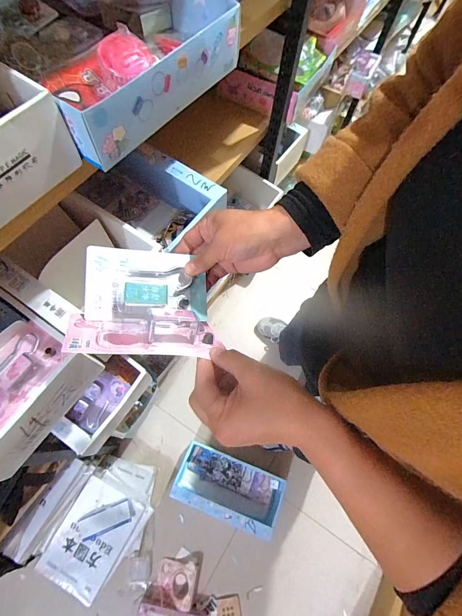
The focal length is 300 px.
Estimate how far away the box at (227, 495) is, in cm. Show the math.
Opposite edges: (178, 470), (278, 513)
Actual size ~ 36.0 cm
Size in the image = sqrt((278 - 178)**2 + (513 - 470)**2) = 109 px
Depth = focal length * actual size / size in the image = 300 * 36.0 / 109 = 99.1 cm
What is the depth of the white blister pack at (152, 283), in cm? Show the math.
Opposite edges: (85, 283), (206, 287)
Actual size ~ 13.1 cm
Size in the image = sqrt((206 - 85)**2 + (287 - 283)**2) = 121 px
Depth = focal length * actual size / size in the image = 300 * 13.1 / 121 = 32.5 cm
